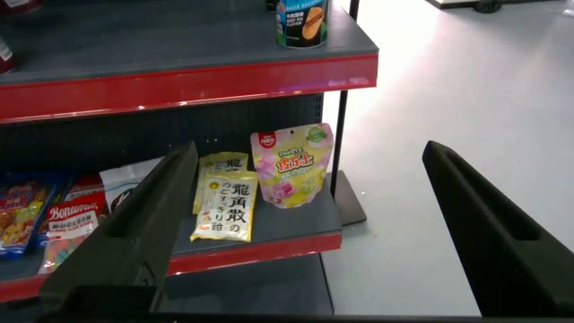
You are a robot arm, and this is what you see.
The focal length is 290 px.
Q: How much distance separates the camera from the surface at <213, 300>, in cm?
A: 97.0 centimetres
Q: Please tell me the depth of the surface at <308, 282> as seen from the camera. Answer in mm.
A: 1004 millimetres
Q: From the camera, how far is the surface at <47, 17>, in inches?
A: 19.8 inches
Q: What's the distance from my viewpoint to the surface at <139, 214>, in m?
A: 0.086 metres
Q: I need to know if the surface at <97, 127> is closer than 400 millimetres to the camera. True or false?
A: False
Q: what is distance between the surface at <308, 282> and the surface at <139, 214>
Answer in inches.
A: 39.5 inches
